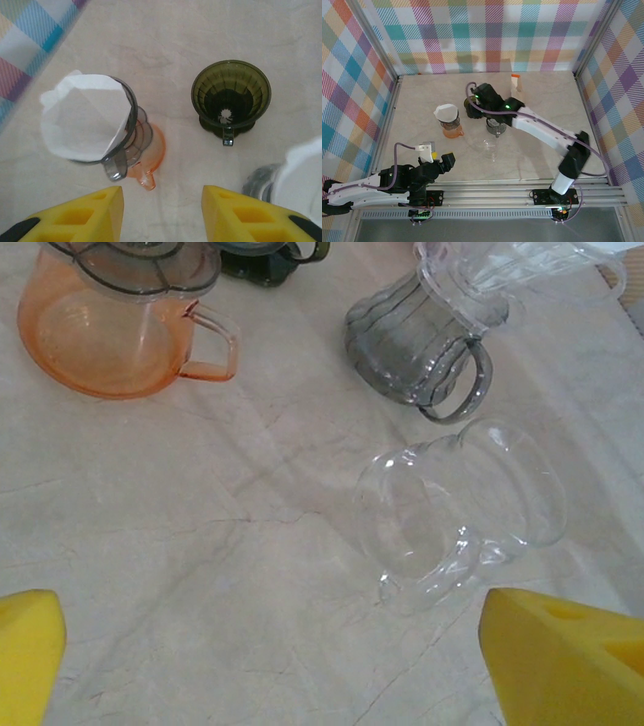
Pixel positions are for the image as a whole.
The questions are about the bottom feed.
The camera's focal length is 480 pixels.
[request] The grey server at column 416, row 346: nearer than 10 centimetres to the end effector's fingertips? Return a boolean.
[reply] false
